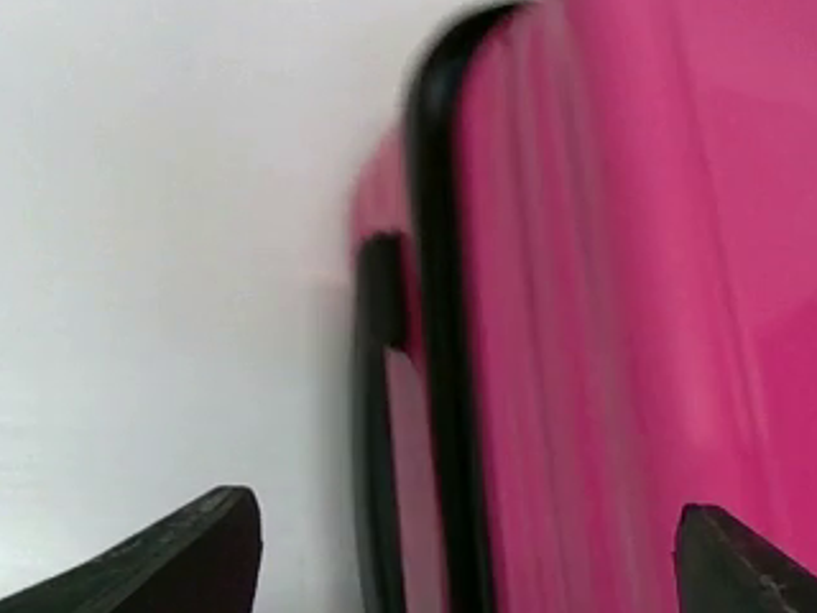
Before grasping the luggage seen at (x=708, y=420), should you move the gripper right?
yes
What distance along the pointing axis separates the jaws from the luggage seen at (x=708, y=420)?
8.1 centimeters
